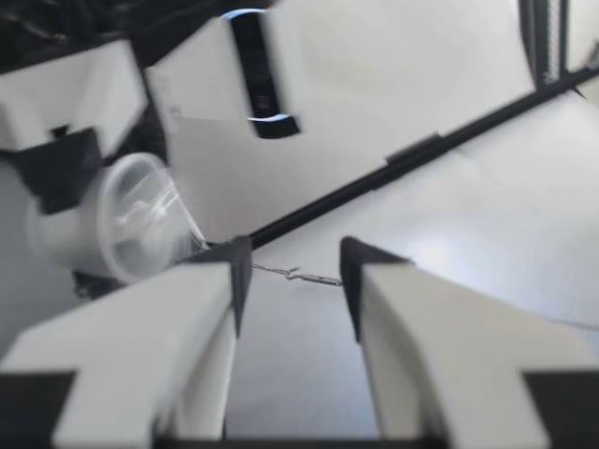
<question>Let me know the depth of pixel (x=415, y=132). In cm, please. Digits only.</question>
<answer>75</answer>
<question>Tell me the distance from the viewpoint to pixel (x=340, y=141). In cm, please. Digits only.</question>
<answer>75</answer>
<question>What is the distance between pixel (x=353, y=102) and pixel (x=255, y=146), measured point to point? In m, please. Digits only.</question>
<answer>0.13</answer>
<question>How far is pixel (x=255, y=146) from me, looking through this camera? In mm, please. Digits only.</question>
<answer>753</answer>
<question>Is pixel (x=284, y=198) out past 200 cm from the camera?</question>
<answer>no</answer>
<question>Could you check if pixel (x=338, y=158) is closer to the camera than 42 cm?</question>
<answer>no</answer>
